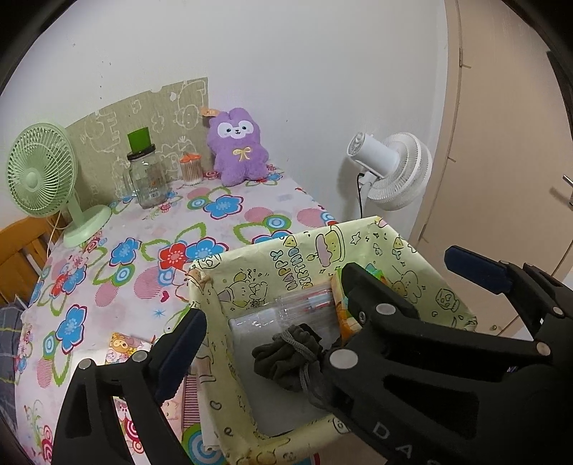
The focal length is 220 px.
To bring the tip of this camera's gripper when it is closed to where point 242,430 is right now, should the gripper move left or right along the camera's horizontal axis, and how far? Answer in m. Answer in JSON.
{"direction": "left", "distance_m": 0.026}

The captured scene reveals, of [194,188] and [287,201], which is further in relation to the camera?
[194,188]

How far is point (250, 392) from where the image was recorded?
16.8cm

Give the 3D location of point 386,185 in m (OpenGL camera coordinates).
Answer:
(0.314, 0.206, -0.635)

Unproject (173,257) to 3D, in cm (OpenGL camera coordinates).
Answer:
(-18.3, -1.2, -31.7)

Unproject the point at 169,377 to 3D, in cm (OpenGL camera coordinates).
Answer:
(-4.8, -5.2, -6.8)

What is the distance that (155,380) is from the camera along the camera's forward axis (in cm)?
6.2

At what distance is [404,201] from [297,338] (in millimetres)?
605

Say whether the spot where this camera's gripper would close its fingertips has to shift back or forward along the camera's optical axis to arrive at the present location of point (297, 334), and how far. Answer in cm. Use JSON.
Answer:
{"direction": "forward", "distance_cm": 4.5}

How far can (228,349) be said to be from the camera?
172mm

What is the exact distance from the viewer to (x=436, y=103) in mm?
717

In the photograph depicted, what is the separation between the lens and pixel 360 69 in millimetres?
541

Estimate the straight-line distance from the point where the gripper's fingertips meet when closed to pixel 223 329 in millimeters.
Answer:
87

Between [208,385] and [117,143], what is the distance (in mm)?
642

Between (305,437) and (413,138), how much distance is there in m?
0.766

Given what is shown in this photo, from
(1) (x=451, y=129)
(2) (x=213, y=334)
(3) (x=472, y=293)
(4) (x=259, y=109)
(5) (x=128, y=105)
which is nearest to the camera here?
(2) (x=213, y=334)

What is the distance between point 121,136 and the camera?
408mm

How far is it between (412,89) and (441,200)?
590mm

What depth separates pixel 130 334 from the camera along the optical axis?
0.697 ft

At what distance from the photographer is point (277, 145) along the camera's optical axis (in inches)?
24.98

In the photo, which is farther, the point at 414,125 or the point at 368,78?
the point at 414,125

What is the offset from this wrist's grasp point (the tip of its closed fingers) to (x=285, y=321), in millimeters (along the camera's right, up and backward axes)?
(-3, -34, -74)

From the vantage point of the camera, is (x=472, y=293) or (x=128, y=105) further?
(x=472, y=293)

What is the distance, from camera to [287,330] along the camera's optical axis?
0.184 meters

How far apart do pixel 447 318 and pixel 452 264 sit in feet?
0.185

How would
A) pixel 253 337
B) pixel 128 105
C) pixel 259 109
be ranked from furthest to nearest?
pixel 259 109 → pixel 128 105 → pixel 253 337

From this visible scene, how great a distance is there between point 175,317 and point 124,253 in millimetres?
202
